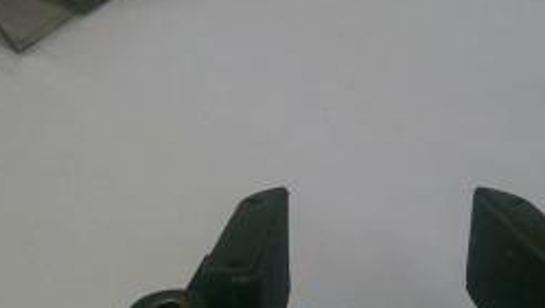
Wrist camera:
**How far off is the spot at pixel (504,9) from whoever took this picture in centimeters? Number only.**
29.0

**In this picture, how far from the camera is the spot at pixel (12,123) in centimeters? Number only.**
28.4

**Find the distance between the spot at pixel (508,256) and the spot at pixel (493,84). Report lengths in centimeters. Number only.**
19.4

**From where this photo was taken, how far away is the spot at pixel (342,206) in centimeters? Number only.**
20.8

**Straight-line distance, the spot at pixel (174,81) to the spot at pixel (237,127) in centimeters? Number only.**
5.9

**What's the z-distance of the spot at pixel (237,127) from the camera in centimeters? Number only.**
25.3

**Farther one, the spot at pixel (508,256) or the spot at pixel (493,84)?**
spot at pixel (493,84)

**What's the camera's distance to the spot at pixel (174,81) in centimeters? Number only.**
28.8

